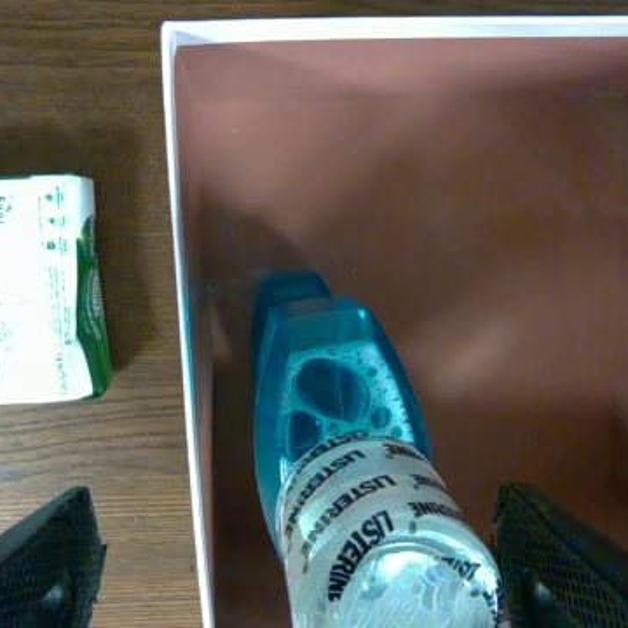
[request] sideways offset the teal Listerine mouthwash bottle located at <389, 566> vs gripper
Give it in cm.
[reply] Right 1.3 centimetres
